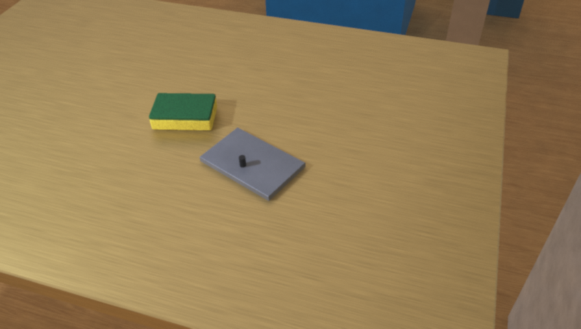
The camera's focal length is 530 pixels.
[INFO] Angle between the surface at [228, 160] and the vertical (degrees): 90
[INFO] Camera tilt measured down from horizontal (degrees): 44
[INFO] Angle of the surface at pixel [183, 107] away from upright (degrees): 90
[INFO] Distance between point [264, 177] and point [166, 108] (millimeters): 190
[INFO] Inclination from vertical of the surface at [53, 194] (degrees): 90
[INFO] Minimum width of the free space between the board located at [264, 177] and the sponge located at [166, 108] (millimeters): 31
